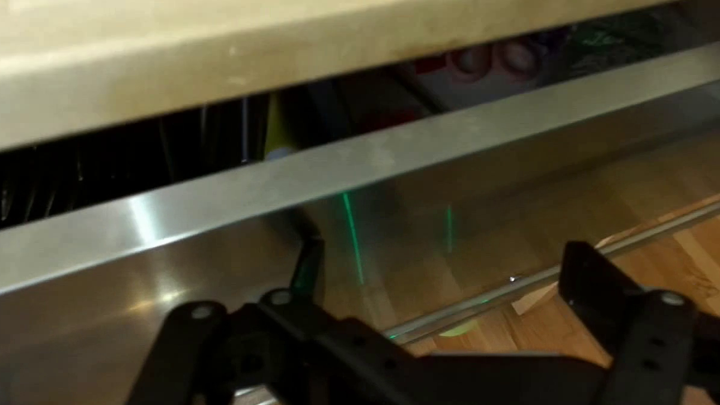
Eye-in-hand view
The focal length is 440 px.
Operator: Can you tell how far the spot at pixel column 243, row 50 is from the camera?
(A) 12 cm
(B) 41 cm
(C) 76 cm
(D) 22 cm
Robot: (A)
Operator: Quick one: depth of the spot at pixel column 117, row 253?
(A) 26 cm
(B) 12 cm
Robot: (B)
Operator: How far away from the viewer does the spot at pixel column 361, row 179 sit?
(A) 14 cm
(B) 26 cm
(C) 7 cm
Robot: (A)
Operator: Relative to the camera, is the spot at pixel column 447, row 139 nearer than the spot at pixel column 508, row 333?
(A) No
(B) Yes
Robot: (B)
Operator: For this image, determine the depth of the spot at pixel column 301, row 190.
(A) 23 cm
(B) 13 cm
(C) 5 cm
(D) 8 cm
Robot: (B)
